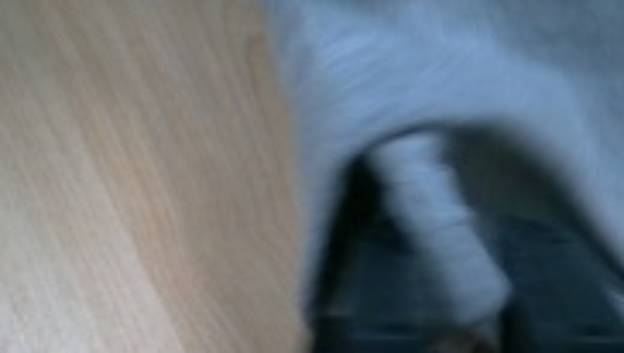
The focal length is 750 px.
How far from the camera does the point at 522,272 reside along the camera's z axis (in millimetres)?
81

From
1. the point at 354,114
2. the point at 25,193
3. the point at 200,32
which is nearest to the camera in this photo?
the point at 354,114

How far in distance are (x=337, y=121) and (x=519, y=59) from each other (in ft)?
0.125

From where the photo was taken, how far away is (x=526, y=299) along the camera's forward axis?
0.076 metres

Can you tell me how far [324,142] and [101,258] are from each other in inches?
2.44

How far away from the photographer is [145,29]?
7.40 inches

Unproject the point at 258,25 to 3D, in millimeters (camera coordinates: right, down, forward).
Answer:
(-12, -36, 187)

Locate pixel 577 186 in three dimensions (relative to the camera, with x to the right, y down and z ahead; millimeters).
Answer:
(40, 1, 109)

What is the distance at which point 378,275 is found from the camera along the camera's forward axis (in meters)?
0.084

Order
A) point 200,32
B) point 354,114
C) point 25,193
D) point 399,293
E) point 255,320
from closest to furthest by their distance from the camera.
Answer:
point 399,293, point 354,114, point 255,320, point 25,193, point 200,32

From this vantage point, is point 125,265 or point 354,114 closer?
point 354,114

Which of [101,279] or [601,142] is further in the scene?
[101,279]

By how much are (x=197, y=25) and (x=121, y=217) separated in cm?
5.7

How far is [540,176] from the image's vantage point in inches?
4.33

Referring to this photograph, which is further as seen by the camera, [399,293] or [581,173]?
[581,173]

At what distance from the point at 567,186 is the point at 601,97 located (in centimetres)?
2.3

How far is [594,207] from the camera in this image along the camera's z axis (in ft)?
0.357

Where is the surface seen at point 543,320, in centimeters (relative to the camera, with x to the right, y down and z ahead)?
(2.3, 1.4, 7.2)

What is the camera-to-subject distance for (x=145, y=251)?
14.8cm

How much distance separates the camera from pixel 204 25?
18.8cm

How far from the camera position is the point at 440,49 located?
0.389 feet

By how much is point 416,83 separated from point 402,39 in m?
0.012

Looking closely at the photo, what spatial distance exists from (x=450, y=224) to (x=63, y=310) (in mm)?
81
